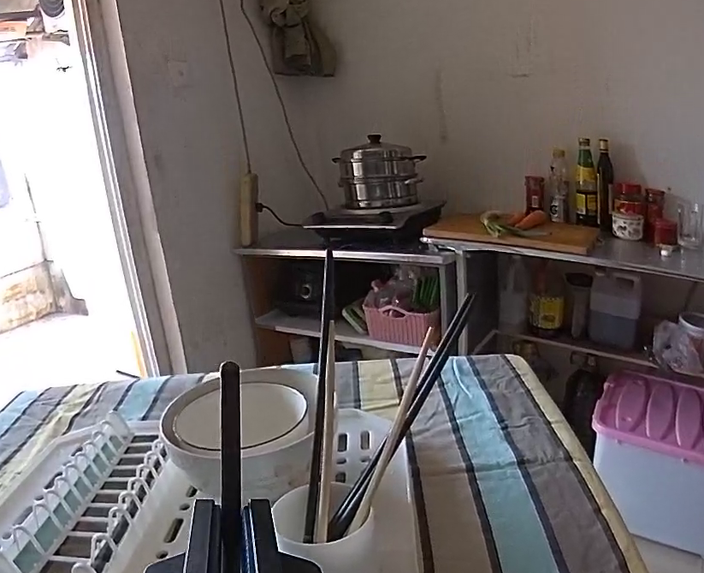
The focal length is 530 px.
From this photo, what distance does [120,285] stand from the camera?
157.5 cm

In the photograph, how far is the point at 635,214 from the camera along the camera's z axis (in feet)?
4.417

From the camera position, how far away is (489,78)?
63.11 inches

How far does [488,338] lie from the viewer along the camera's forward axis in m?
1.587

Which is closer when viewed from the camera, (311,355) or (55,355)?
(311,355)

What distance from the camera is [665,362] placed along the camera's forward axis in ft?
4.341

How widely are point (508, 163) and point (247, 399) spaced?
4.634 feet

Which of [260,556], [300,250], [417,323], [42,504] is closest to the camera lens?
[260,556]

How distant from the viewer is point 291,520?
0.325 metres

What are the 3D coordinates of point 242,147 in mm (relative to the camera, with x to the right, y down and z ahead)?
(-341, -465, 1684)

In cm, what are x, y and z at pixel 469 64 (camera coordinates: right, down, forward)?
(41.9, -73.9, 162.4)

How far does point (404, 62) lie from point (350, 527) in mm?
1709

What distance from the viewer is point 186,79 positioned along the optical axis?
4.904 feet

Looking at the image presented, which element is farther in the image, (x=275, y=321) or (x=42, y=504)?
(x=275, y=321)

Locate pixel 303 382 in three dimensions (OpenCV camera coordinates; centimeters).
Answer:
(-4.4, 8.8, 47.8)

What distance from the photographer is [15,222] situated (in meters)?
2.564

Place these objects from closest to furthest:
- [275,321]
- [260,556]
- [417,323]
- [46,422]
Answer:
[260,556], [46,422], [417,323], [275,321]

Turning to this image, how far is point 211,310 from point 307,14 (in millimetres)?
1155

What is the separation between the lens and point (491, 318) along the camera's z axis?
1593 millimetres

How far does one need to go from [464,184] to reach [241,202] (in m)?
0.742

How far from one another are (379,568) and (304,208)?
1.715 m

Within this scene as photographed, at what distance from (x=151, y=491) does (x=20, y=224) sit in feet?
9.222

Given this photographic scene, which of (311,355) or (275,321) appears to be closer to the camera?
(275,321)
